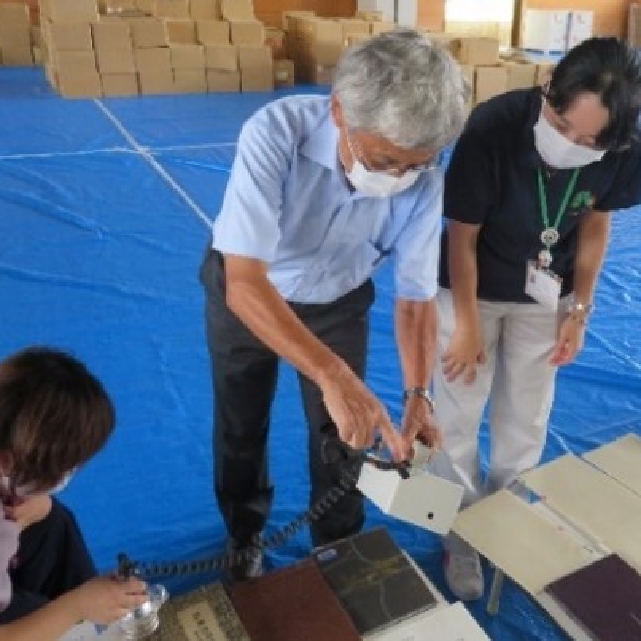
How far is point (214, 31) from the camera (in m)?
7.016
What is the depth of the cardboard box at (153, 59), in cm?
655.9
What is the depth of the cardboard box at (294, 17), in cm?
822.7
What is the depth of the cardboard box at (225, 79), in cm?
697.9
